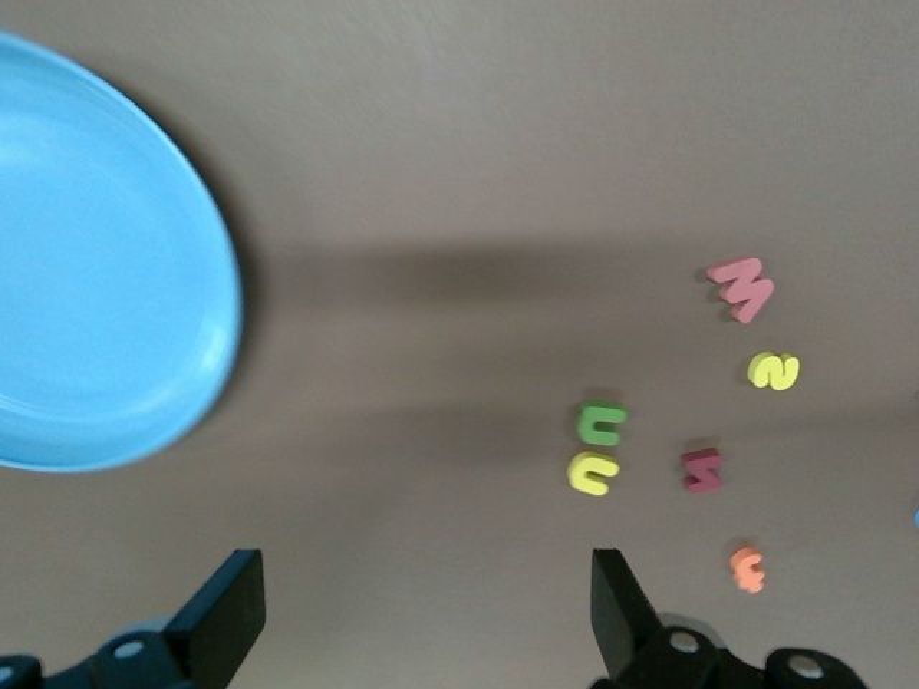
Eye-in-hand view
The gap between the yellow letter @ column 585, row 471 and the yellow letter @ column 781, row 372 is 87 mm.
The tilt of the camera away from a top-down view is 19°.
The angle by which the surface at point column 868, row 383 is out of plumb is 90°.
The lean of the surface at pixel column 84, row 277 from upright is 88°.
